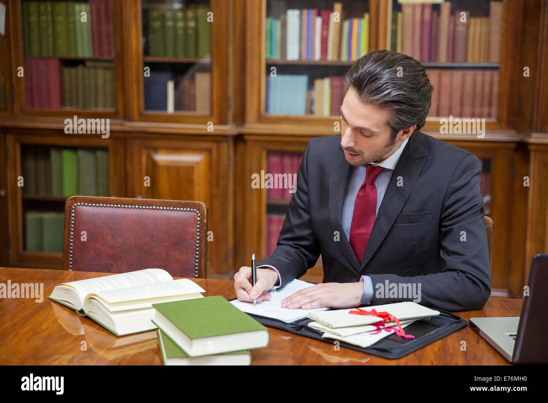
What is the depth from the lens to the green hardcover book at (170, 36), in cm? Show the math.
Edge pixels: (169, 10), (169, 57)
Physical span across the view ≈ 28.4 cm
Span in pixels = 57 - 10 = 47 px
Focal length ≈ 540 px
Depth = focal length × physical span / span in pixels = 540 × 28.4 / 47 = 326.3 cm
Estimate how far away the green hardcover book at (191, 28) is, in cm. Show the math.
Edge pixels: (191, 5), (191, 57)
Physical span across the view ≈ 30.9 cm
Span in pixels = 57 - 5 = 52 px
Depth = focal length × physical span / span in pixels = 540 × 30.9 / 52 = 320.9 cm
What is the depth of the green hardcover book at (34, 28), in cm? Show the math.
Edge pixels: (32, 1), (34, 56)
Physical span across the view ≈ 34.6 cm
Span in pixels = √((34 - 32)² + (56 - 1)²) = 55 px
Depth = focal length × physical span / span in pixels = 540 × 34.6 / 55 = 339.7 cm
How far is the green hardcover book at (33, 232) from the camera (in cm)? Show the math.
Edge pixels: (33, 211), (33, 252)
Physical span across the view ≈ 26.2 cm
Span in pixels = 252 - 211 = 41 px
Depth = focal length × physical span / span in pixels = 540 × 26.2 / 41 = 345.1 cm
